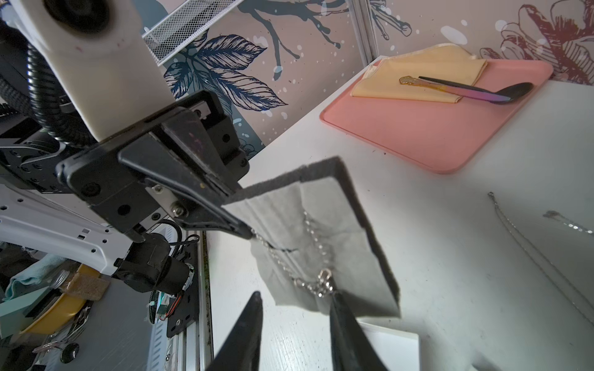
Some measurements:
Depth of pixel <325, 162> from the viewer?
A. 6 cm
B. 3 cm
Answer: A
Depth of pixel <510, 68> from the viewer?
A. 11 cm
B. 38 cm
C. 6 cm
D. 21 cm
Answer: B
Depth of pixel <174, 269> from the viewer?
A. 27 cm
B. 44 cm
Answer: B
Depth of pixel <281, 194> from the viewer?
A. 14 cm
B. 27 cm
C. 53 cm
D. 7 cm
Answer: D
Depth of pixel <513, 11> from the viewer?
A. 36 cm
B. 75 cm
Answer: A
